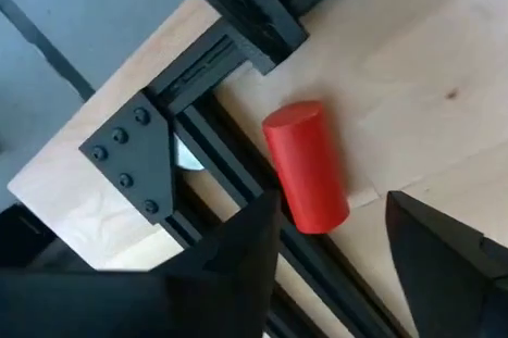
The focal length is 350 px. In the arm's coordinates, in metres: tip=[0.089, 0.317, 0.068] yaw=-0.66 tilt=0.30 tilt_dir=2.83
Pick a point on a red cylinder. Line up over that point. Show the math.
Red cylinder: pixel (295, 127)
Going straight down, the gripper lands at: (352, 121)
Offset right in the image ≈ -0.021 m
Offset up in the image ≈ 0.005 m
Image right, in the arm's axes = (cos(yaw), sin(yaw)) = (cos(-0.66), sin(-0.66)) = (0.790, -0.613)
Image up, in the arm's axes = (-sin(yaw), cos(yaw)) = (0.613, 0.790)
Move = offset right * image right + offset up * image up = -0.021 * (0.790, -0.613) + 0.005 * (0.613, 0.790) = (-0.014, 0.017) m
New position = tip + move = (0.089, 0.317) + (-0.014, 0.017) = (0.075, 0.334) m
Distance to move = sqrt((-0.014)^2 + 0.017^2) = 0.022 m
Lined up already (within 0.02 m)? 0.022 >= 0.02, so no
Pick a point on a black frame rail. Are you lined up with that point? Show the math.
Black frame rail: pixel (257, 34)
Going straight down, the gripper lands at: (352, 121)
Offset right in the image ≈ -0.035 m
Offset up in the image ≈ 0.045 m
Image right, in the arm's axes = (cos(yaw), sin(yaw)) = (cos(-0.66), sin(-0.66)) = (0.790, -0.613)
Image up, in the arm's axes = (-sin(yaw), cos(yaw)) = (0.613, 0.790)
Move = offset right * image right + offset up * image up = -0.035 * (0.790, -0.613) + 0.045 * (0.613, 0.790) = (0.000, 0.057) m
New position = tip + move = (0.089, 0.317) + (0.000, 0.057) = (0.089, 0.374) m
Distance to move = sqrt(0.000^2 + 0.057^2) = 0.057 m
Lined up (within 0.02 m)? 0.057 >= 0.02, so no
